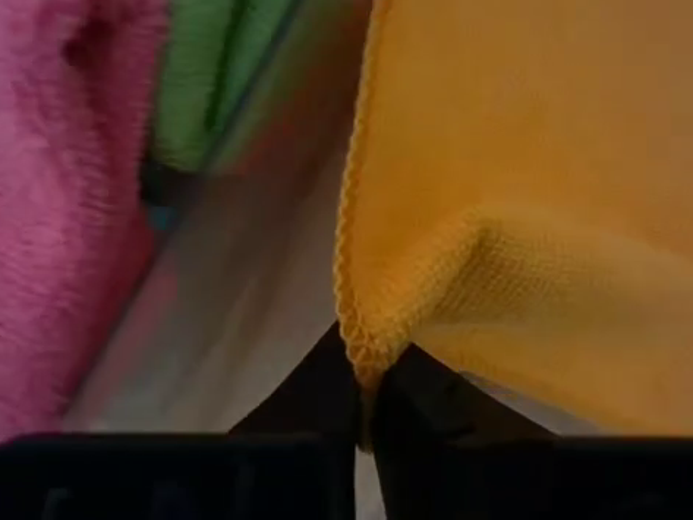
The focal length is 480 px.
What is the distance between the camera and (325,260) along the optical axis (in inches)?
6.39

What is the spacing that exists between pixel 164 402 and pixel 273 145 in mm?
102

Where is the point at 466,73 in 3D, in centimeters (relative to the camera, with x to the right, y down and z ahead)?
(3.7, -5.8, 15.1)

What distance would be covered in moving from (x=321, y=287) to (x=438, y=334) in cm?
4.3

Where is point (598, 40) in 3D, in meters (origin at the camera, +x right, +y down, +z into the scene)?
(0.076, -0.067, 0.148)

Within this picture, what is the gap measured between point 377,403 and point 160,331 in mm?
114

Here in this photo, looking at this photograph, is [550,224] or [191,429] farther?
[191,429]

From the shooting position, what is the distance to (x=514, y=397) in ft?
0.499

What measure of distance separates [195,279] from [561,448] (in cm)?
15.2

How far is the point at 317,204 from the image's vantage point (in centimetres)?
16.2

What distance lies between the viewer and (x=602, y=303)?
0.140 meters

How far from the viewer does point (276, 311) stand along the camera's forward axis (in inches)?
6.54

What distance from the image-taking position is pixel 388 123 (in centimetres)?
14.7

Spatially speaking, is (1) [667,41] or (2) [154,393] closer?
(1) [667,41]

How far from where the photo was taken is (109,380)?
0.571 ft

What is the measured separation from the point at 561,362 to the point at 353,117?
100mm

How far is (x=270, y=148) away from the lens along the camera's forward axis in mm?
164

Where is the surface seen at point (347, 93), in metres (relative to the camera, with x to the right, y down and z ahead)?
(0.000, -0.056, 0.158)

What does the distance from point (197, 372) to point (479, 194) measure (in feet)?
0.378

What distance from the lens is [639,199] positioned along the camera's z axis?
0.146m
